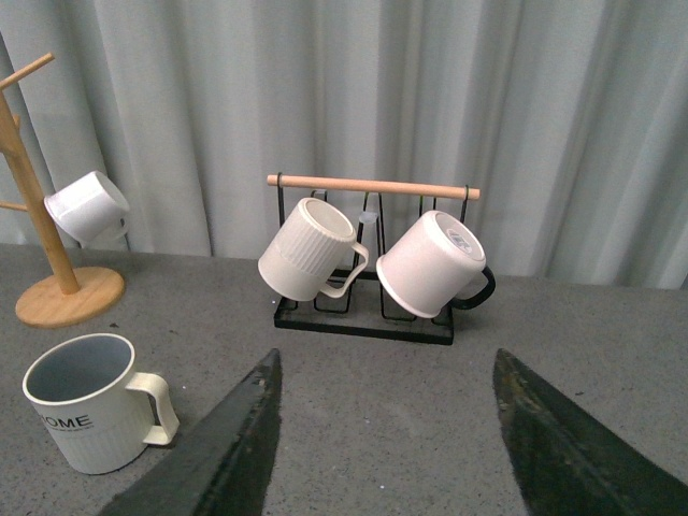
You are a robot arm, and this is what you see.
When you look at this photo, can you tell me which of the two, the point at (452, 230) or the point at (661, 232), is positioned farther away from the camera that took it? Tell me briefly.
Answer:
The more distant is the point at (661, 232).
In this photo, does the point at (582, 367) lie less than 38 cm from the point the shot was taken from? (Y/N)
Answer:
N
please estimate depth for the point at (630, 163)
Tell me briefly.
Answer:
Looks like 57.2 cm.
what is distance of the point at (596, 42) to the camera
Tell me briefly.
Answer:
Maybe 50.3 cm.
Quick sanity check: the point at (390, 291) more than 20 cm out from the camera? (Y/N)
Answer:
Y
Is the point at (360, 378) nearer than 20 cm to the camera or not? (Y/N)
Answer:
N
